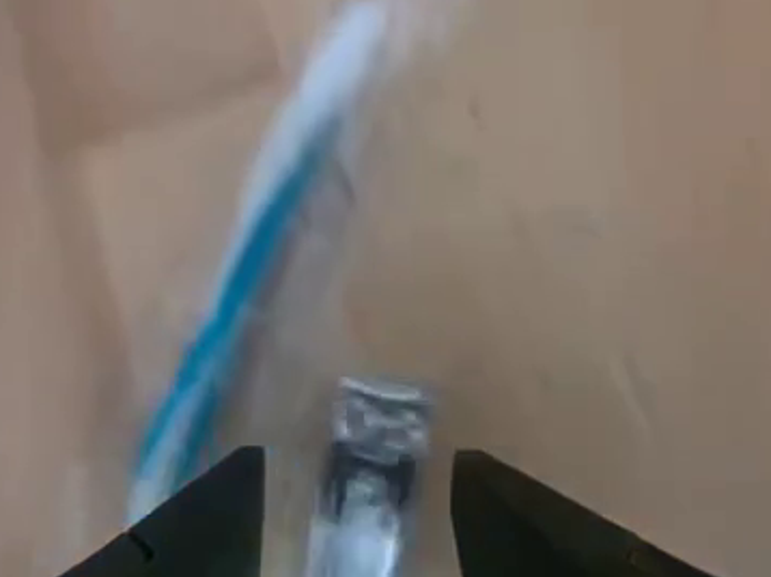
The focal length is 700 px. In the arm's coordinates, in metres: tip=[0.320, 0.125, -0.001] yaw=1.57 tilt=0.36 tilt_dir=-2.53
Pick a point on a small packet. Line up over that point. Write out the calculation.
Small packet: pixel (356, 500)
Going straight down, the gripper lands at: (383, 456)
Error right in the image ~ -0.005 m
Error up in the image ~ -0.009 m
Image right, in the arm's axes = (cos(yaw), sin(yaw)) = (cos(1.57), sin(1.57)) = (0.001, 1.000)
Image up, in the arm's axes = (-sin(yaw), cos(yaw)) = (-1.000, 0.001)
Move = error right * image right + error up * image up = -0.005 * (0.001, 1.000) + (-0.009) * (-1.000, 0.001) = (0.009, -0.005) m
New position = tip + move = (0.320, 0.125) + (0.009, -0.005) = (0.329, 0.120) m
Distance to move = sqrt(0.009**2 + (-0.005)**2) = 0.010 m
Lined up before moving (within 0.02 m)? 0.010 < 0.02, so yes
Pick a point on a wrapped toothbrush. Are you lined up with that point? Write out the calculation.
Wrapped toothbrush: pixel (248, 265)
Going straight down, the gripper lands at: (383, 456)
Error right in the image ~ -0.024 m
Error up in the image ~ 0.033 m
Image right, in the arm's axes = (cos(yaw), sin(yaw)) = (cos(1.57), sin(1.57)) = (0.001, 1.000)
Image up, in the arm's axes = (-sin(yaw), cos(yaw)) = (-1.000, 0.001)
Move = error right * image right + error up * image up = -0.024 * (0.001, 1.000) + 0.033 * (-1.000, 0.001) = (-0.033, -0.024) m
New position = tip + move = (0.320, 0.125) + (-0.033, -0.024) = (0.287, 0.101) m
Distance to move = sqrt((-0.033)**2 + (-0.024)**2) = 0.041 m
Lined up (within 0.02 m)? 0.041 >= 0.02, so no
